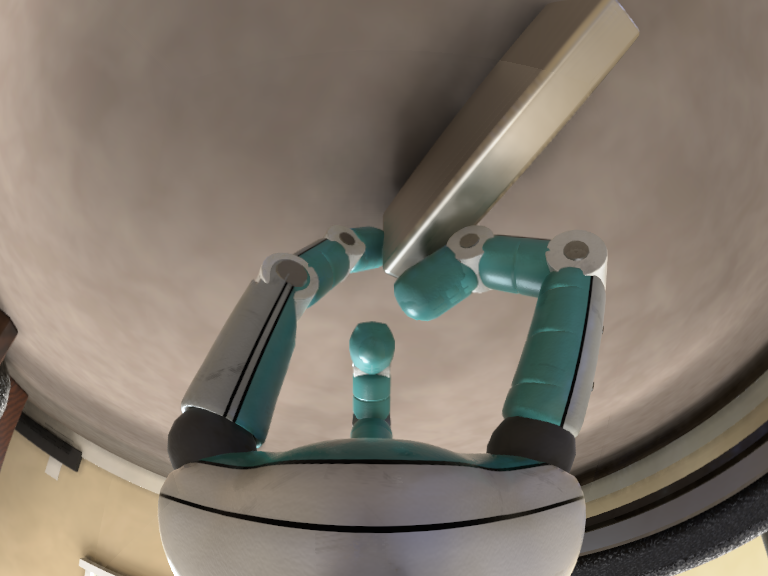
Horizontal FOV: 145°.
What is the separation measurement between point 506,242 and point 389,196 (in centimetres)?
7.2

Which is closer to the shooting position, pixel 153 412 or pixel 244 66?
pixel 244 66

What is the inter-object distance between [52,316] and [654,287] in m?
0.633

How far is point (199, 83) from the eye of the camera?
0.095 meters

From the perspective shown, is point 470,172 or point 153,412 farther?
point 153,412

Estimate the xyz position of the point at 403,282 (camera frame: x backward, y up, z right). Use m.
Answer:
(-0.094, 0.002, 0.006)

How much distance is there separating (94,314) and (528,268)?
1.154ft

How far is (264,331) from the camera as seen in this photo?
2.55 inches

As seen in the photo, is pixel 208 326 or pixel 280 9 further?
pixel 208 326

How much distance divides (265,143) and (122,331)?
251 mm

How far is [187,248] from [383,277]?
121 millimetres

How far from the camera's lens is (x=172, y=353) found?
0.236m

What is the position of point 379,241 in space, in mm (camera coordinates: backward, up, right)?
(-122, 19, -2)

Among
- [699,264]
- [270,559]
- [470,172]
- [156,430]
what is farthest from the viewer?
[156,430]

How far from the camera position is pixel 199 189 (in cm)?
13.1

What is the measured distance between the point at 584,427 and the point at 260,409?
543 mm

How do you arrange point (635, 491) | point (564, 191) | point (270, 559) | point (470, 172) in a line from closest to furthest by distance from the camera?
1. point (270, 559)
2. point (470, 172)
3. point (564, 191)
4. point (635, 491)

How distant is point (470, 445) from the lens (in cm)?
39.3

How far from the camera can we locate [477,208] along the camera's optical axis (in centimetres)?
9.3

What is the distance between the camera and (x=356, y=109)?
0.110m

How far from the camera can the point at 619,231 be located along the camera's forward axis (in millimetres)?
146

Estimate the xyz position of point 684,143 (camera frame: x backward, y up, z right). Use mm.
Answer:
(-100, 85, 177)

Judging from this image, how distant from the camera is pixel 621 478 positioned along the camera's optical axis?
3.708 feet
